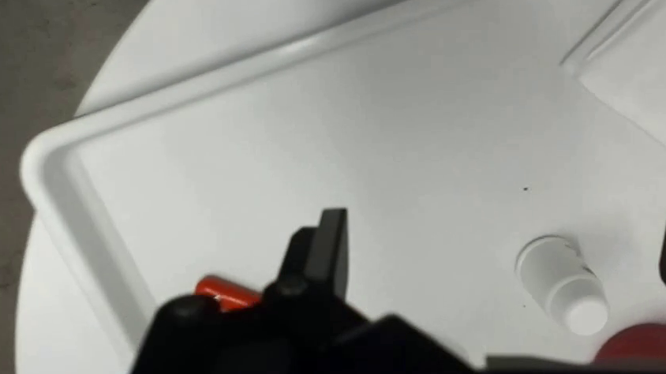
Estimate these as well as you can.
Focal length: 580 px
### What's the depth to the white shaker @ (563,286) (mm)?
361

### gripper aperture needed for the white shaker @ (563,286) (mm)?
39

